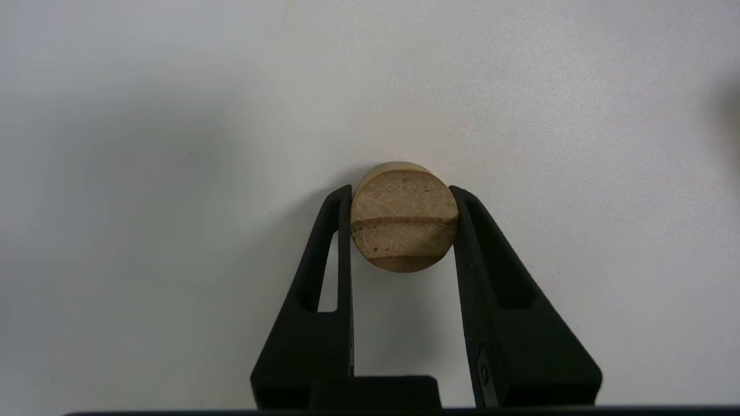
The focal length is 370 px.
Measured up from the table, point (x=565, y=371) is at 2.8 inches.
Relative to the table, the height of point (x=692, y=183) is 0.0 inches.
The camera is 5.0 inches above the table.
